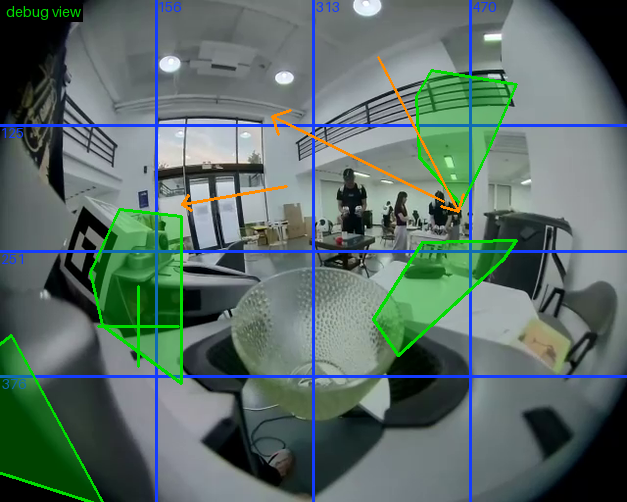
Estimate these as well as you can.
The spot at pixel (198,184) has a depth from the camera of 3.61 m.
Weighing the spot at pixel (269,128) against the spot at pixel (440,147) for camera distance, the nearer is the spot at pixel (440,147).
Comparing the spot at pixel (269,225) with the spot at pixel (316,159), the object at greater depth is the spot at pixel (316,159).
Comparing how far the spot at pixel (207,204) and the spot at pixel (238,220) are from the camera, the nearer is the spot at pixel (207,204).
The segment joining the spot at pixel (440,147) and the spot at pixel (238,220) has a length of 6.09 m.
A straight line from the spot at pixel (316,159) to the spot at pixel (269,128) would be 2.19 m long.
